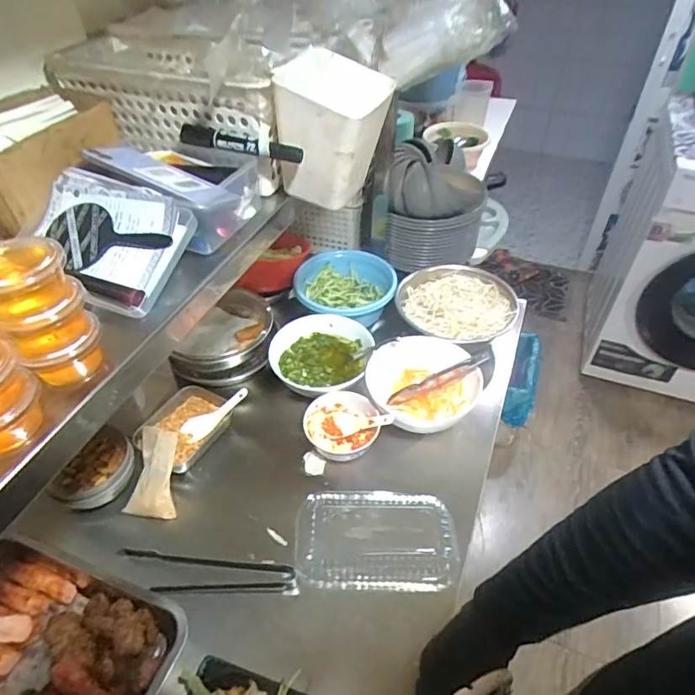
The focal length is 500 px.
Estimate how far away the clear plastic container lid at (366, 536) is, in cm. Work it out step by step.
Edge pixels: (294, 539), (457, 545)
Actual size ≈ 21.4 cm
Size in pixels = √((457 − 294)² + (545 − 539)²) = 163 px
Depth = focal length × actual size ÷ size in pixels = 500 × 21.4 ÷ 163 = 65.6 cm
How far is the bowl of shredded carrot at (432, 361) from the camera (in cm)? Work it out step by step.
Edge pixels: (365, 383), (484, 383)
Actual size ≈ 18.8 cm
Size in pixels = 484 − 365 = 119 px
Depth = focal length × actual size ÷ size in pixels = 500 × 18.8 ÷ 119 = 79.0 cm
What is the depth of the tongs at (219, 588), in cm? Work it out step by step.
Edge pixels: (120, 554), (296, 571)
Actual size ≈ 22.1 cm
Size in pixels = √((296 − 120)² + (571 − 554)²) = 177 px
Depth = focal length × actual size ÷ size in pixels = 500 × 22.1 ÷ 177 = 62.4 cm
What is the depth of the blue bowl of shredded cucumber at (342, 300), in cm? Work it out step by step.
Edge pixels: (297, 269), (394, 297)
Actual size ≈ 19.6 cm
Size in pixels = √((394 − 297)² + (297 − 269)²) = 101 px
Depth = focal length × actual size ÷ size in pixels = 500 × 19.6 ÷ 101 = 97.0 cm
